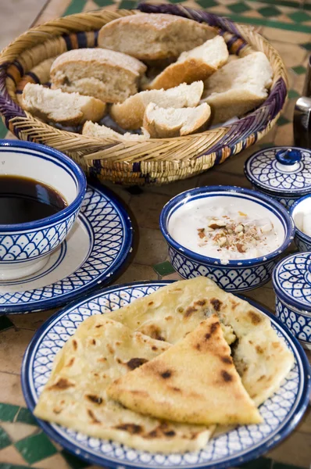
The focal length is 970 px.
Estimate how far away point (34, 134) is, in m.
0.871
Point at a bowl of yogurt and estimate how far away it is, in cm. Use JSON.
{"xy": [226, 234], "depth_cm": 82.9}
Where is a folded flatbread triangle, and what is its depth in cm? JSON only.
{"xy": [92, 382], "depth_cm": 67.5}
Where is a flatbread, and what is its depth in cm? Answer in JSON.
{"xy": [234, 319], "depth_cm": 72.8}
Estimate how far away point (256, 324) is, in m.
0.719
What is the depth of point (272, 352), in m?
0.694
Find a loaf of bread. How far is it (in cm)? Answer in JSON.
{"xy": [153, 35], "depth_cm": 99.2}
